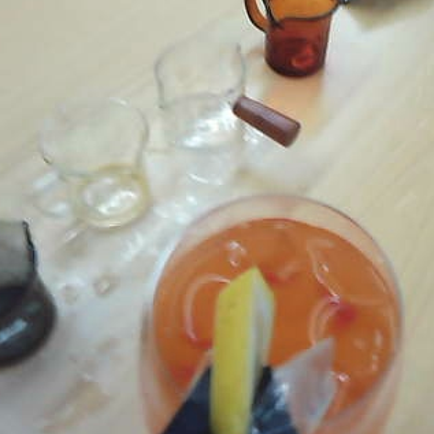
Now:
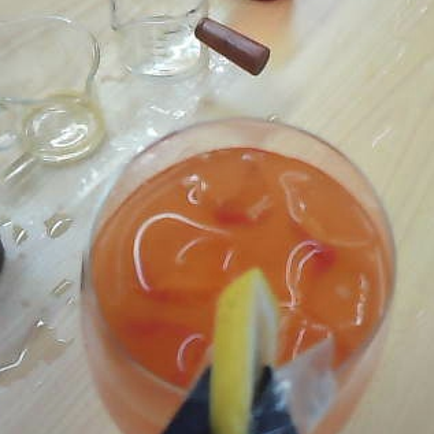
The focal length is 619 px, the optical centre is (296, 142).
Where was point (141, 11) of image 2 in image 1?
[185, 90]
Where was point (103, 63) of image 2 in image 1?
[150, 138]
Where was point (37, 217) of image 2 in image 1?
[87, 278]
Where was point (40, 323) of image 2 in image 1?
[87, 377]
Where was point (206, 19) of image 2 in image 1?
[242, 97]
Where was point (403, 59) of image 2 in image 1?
[425, 130]
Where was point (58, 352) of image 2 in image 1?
[102, 404]
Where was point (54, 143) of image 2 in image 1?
[104, 210]
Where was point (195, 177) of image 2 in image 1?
[235, 243]
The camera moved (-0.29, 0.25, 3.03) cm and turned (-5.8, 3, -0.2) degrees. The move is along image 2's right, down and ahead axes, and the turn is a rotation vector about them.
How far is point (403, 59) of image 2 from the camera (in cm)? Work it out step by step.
Match in image 1: (425, 130)
Lens distortion: small
Without the rotation = (425, 130) rotated by (5.8, -3, 0.2) degrees = (392, 68)
Shift in x = 392 − 403 = -11 px
Pixels from centre = 392 − 296 = 96 px
Depth = (focal length × move right − pixels from centre × move ahead) / shift = (619 × (-0.29) − 96 × 3.03) / (-11) = (-179.51 − 290.88) / (-11) = -470.39 / (-11) = 42.8 cm
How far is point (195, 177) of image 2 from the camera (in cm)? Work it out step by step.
Match in image 1: (235, 243)
Lens distortion: small
Without the rotation = (235, 243) rotated by (5.8, -3, 0.2) degrees = (203, 180)
Shift in x = 203 − 195 = 8 px, too small to triangulate
Estimated depth ≈ 15.1 cm
